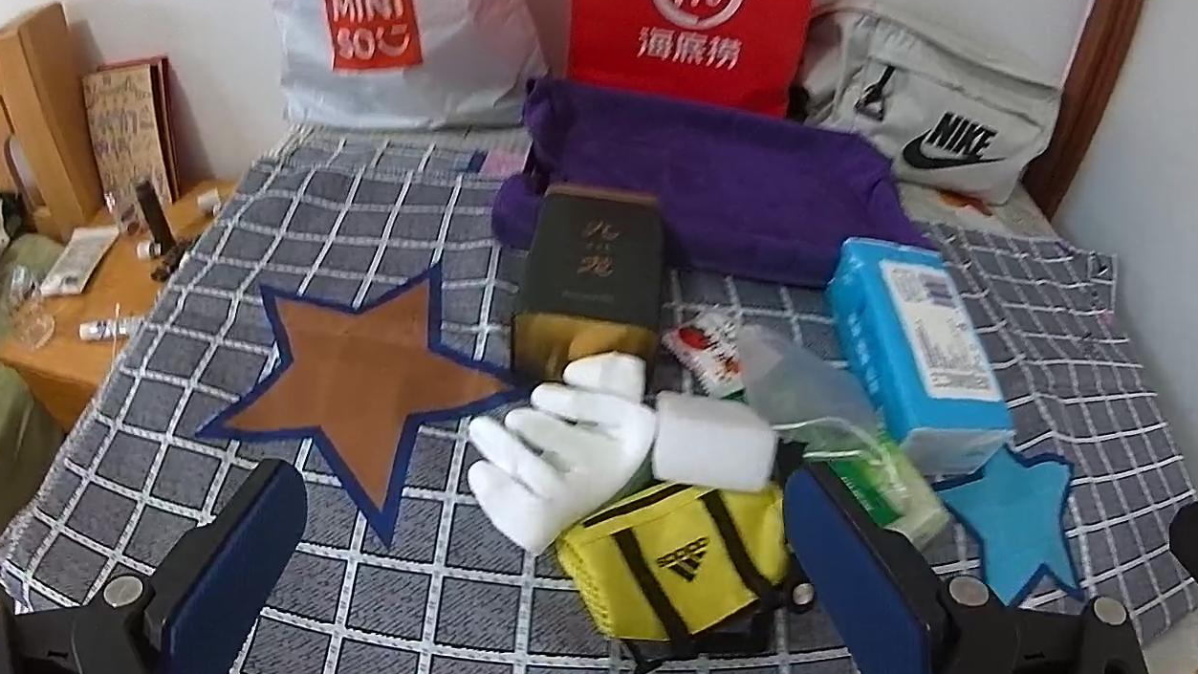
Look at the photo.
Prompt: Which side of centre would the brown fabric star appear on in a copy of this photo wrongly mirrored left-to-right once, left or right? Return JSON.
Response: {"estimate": "right"}

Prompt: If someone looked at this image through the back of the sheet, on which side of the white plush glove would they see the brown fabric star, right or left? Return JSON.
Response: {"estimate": "right"}

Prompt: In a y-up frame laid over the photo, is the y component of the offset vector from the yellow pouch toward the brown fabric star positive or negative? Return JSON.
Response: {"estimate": "positive"}

